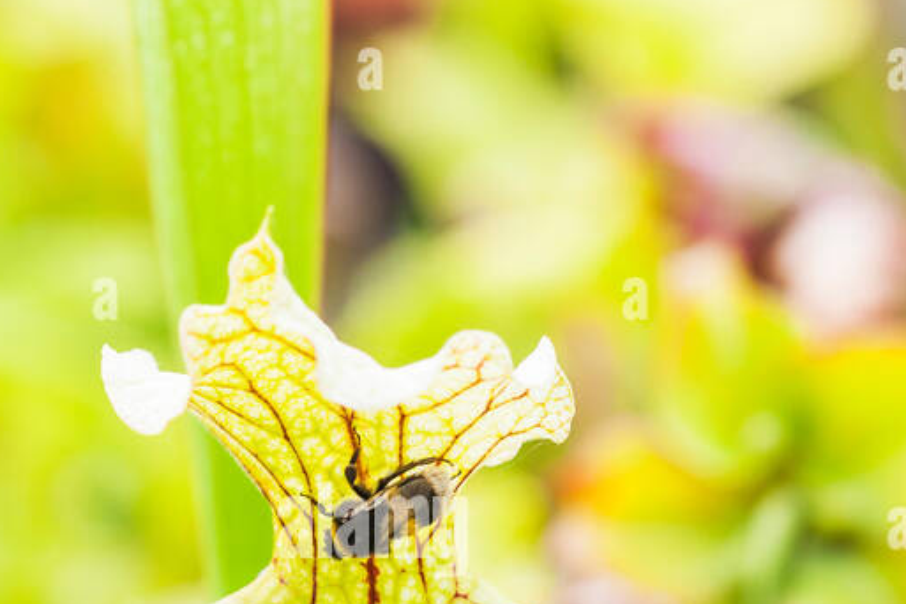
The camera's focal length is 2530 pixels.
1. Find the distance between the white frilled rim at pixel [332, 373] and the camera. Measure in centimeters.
22.5 centimeters.
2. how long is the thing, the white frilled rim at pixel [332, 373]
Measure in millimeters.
40 millimeters.
